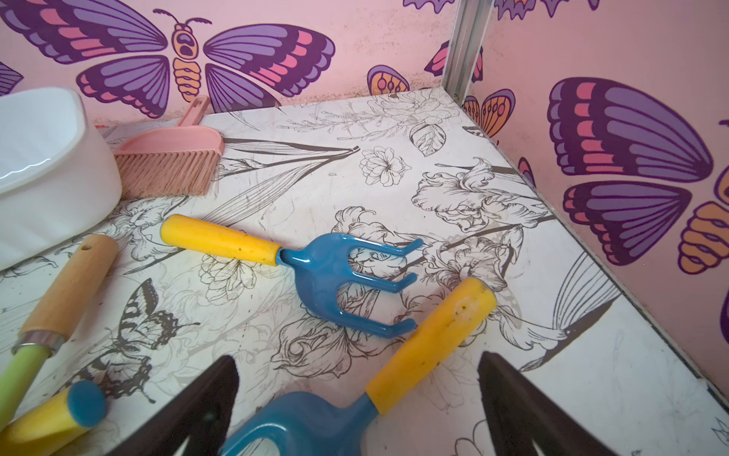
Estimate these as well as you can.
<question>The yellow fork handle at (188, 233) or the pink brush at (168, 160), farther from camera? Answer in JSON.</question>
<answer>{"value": "pink brush"}</answer>
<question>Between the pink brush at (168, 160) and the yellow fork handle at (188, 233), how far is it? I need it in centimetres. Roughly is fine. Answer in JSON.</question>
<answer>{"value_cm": 13}</answer>
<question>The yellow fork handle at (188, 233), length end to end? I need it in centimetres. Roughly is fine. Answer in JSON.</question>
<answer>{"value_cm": 10}</answer>
